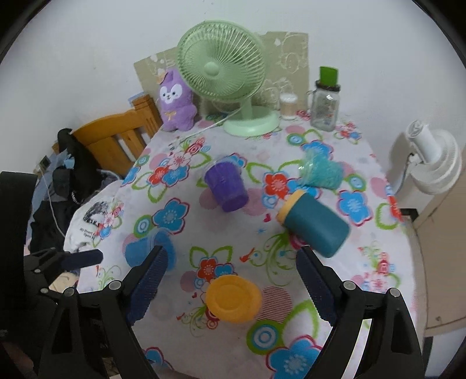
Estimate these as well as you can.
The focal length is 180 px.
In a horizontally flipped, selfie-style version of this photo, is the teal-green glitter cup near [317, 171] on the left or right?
Left
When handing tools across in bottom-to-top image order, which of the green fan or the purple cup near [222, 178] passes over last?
The green fan
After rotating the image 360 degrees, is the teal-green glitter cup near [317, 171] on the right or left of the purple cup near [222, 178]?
Right
